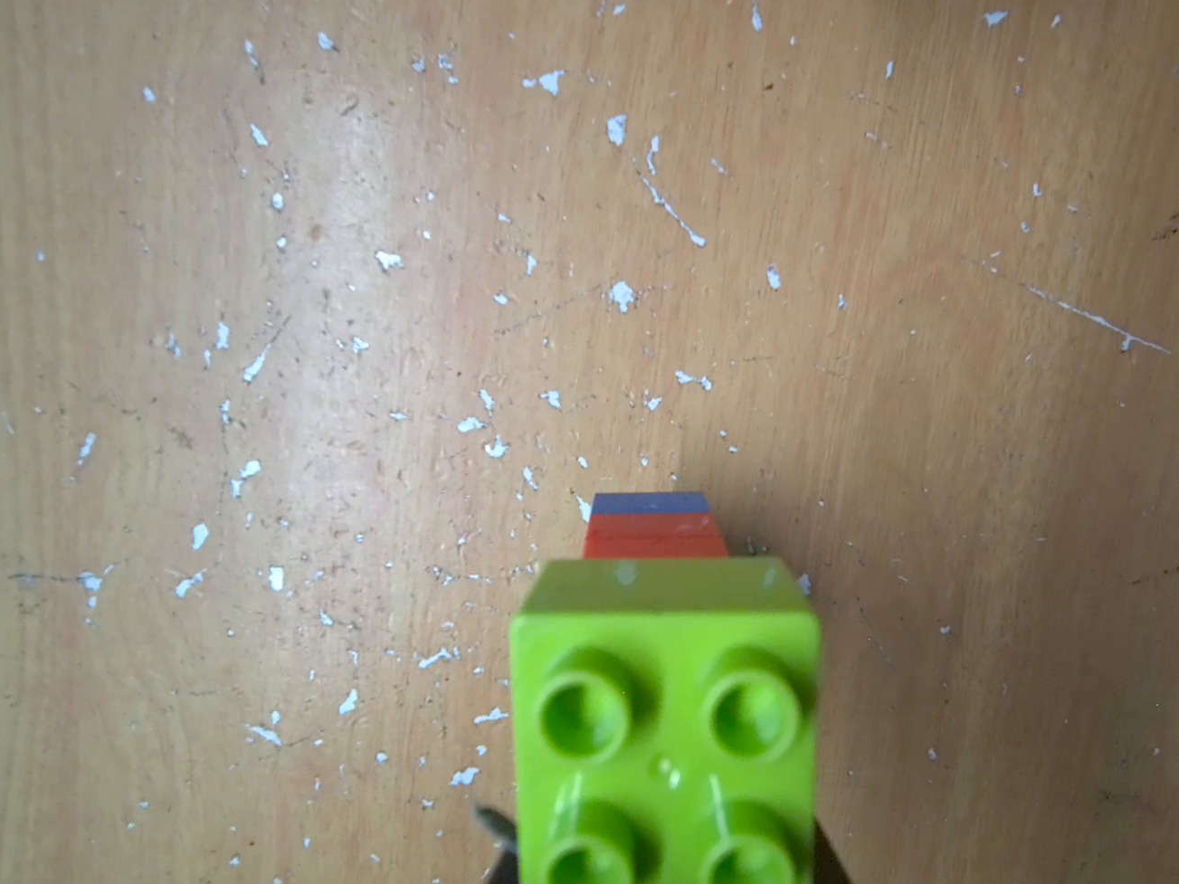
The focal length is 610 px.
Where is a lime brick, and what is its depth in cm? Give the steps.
Pixel: (662, 655)
Edges: (516, 743), (815, 743)
Apparent size = 815 − 516 = 299 px
Physical size ≈ 3.1 cm
Distance from the camera = focal length × physical size ÷ apparent size = 610 × 3.1 ÷ 299 = 6.3 cm
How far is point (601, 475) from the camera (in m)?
0.215
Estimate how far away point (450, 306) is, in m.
0.206
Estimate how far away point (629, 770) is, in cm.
6.3
